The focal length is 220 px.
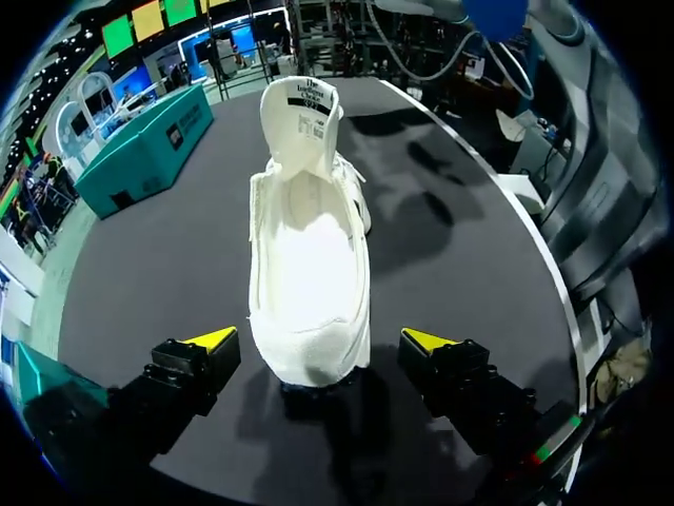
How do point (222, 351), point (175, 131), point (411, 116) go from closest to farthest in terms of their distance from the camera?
point (222, 351) < point (175, 131) < point (411, 116)

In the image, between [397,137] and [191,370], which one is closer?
[191,370]

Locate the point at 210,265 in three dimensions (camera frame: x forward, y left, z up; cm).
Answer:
(25.0, 14.9, -1.6)

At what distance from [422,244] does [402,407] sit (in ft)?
0.584

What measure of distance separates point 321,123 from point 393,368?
0.212 metres

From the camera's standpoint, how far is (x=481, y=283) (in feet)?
0.694

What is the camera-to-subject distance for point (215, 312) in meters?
0.215

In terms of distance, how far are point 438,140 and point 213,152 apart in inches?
19.12

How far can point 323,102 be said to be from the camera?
13.3 centimetres

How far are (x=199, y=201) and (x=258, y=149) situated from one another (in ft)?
0.521

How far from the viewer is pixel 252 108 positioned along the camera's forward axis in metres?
0.556

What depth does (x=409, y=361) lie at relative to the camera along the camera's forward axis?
91 millimetres

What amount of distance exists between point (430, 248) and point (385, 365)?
140 millimetres

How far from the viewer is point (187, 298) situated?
0.225 metres

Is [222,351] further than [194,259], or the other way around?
[194,259]

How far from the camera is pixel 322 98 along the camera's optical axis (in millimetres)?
131

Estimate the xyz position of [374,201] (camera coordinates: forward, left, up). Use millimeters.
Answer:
(286, -59, 67)

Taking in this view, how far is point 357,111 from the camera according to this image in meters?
0.472

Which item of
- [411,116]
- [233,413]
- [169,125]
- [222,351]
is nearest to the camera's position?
[222,351]

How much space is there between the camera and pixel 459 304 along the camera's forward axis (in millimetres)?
202

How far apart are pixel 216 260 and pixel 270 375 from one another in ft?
0.502

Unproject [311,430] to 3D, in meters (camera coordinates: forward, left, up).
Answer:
(0.149, 0.016, -0.156)

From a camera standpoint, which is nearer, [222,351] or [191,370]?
[191,370]
